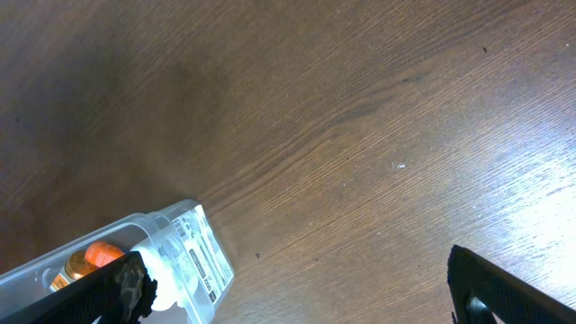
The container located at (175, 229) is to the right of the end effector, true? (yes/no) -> No.
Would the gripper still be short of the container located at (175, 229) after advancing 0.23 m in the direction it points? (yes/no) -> No.
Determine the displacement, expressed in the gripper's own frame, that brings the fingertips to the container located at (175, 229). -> 0.105 m left; 0.101 m down; 0.150 m forward.
